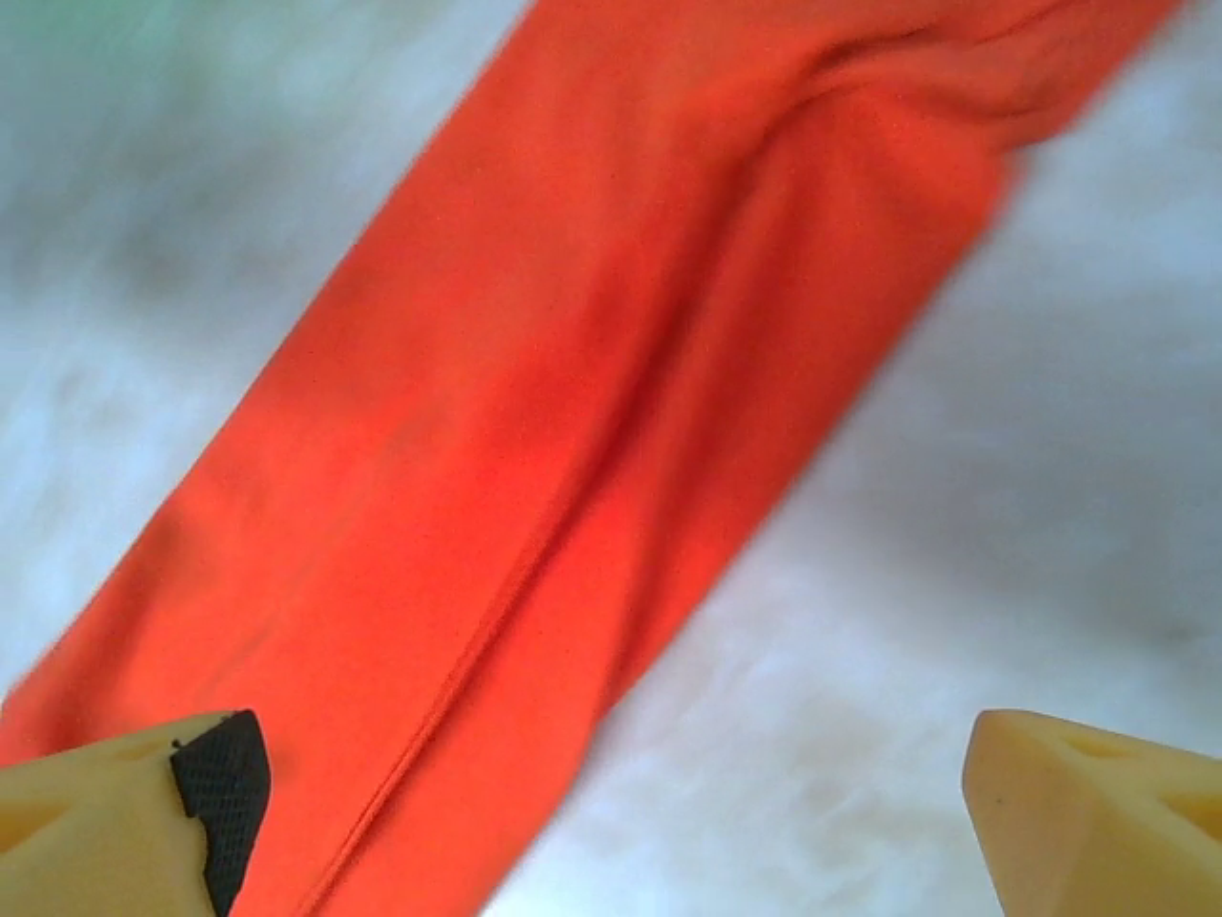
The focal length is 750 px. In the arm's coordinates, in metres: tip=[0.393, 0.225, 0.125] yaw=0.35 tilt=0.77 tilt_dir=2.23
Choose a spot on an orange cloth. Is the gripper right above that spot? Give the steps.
Orange cloth: pixel (642, 272)
Where the gripper would land: (732, 711)
Offset right in the image ≈ -0.019 m
Offset up in the image ≈ 0.121 m
Image right, in the arm's axes = (cos(yaw), sin(yaw)) = (cos(0.35), sin(0.35)) = (0.939, 0.343)
Image up, in the arm's axes = (-sin(yaw), cos(yaw)) = (-0.343, 0.939)
Move = offset right * image right + offset up * image up = -0.019 * (0.939, 0.343) + 0.121 * (-0.343, 0.939) = (-0.059, 0.107) m
Target = tip + move = (0.393, 0.225) + (-0.059, 0.107) = (0.334, 0.332) m
Length of the move = sqrt((-0.059)^2 + 0.107^2) = 0.122 m
Lined up (within 0.02 m)? 0.122 >= 0.02, so no
